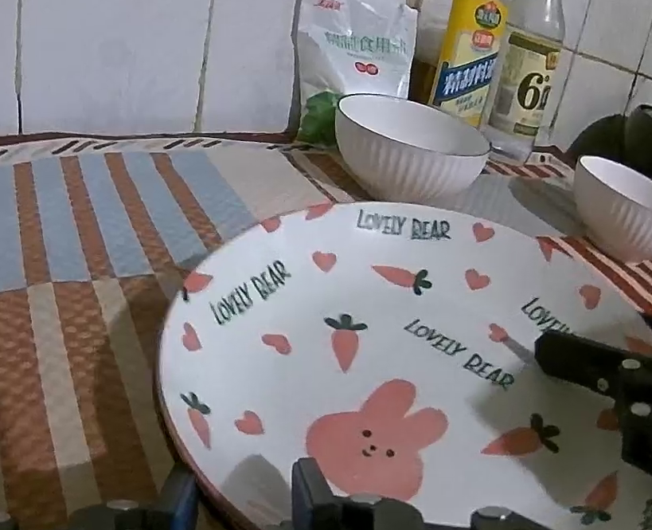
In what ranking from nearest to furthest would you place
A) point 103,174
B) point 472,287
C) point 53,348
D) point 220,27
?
point 53,348 < point 472,287 < point 103,174 < point 220,27

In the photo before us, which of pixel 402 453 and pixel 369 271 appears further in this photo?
pixel 369 271

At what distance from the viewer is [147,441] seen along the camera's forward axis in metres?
0.214

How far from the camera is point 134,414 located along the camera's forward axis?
0.735 ft

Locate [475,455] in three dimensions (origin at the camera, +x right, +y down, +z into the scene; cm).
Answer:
(5.7, 6.8, 20.7)

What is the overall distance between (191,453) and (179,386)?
0.107 feet

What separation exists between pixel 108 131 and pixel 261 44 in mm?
150

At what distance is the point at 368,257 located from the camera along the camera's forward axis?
274mm

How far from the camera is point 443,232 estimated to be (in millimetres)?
279

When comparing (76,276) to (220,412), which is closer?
(220,412)

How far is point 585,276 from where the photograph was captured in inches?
9.86

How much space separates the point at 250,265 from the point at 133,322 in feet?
0.235

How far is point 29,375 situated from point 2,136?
27.6 cm

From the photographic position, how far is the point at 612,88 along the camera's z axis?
0.734 metres

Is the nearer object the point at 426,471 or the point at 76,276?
the point at 426,471

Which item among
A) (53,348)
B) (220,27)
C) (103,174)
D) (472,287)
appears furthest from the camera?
(220,27)

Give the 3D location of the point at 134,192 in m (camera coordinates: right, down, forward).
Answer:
(-0.125, -0.050, 0.378)

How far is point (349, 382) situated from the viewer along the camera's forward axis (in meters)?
0.227

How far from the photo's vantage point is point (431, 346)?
0.248 m

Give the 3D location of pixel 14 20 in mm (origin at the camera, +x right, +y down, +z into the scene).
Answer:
(-224, -193, 377)

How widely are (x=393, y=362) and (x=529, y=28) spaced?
0.453 metres

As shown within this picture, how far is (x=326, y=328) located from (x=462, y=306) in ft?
0.220

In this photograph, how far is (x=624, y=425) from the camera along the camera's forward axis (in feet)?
0.575
